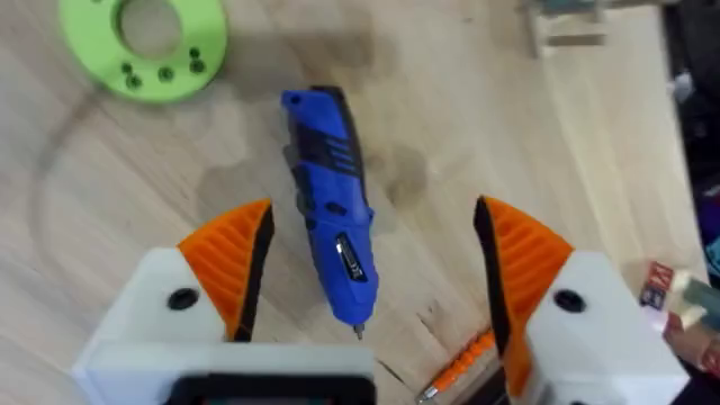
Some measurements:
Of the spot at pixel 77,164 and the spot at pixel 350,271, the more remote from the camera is the spot at pixel 350,271.
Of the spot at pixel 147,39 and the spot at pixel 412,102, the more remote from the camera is the spot at pixel 412,102.
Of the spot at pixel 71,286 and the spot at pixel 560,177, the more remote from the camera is the spot at pixel 560,177.
